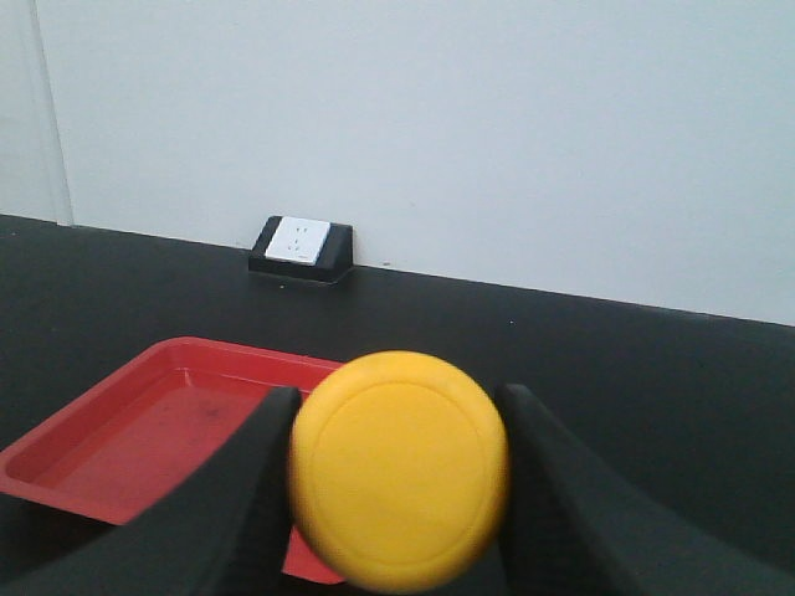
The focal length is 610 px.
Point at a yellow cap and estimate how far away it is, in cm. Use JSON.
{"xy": [399, 458], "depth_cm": 10.4}
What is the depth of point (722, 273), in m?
0.87
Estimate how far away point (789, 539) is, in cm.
49.7
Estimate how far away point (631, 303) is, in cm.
91.9
